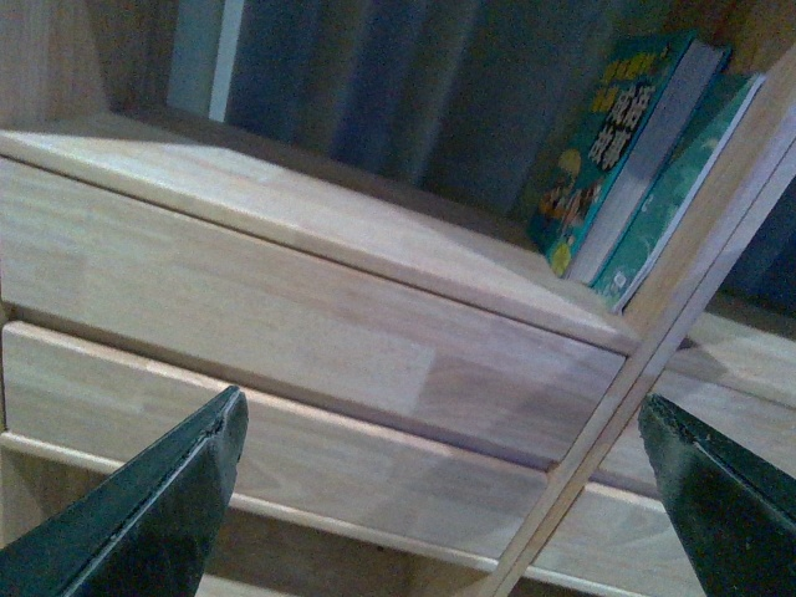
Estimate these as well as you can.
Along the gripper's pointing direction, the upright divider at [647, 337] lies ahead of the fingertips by 11.1 in.
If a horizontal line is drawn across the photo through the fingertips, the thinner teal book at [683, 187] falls above it.
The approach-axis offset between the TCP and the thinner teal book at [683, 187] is 13.5 in.
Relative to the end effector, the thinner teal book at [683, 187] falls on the right.
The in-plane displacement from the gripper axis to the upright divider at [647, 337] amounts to 8.3 in right and 6.8 in down.
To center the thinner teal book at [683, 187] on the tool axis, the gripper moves 9.5 in right and 2.2 in down.
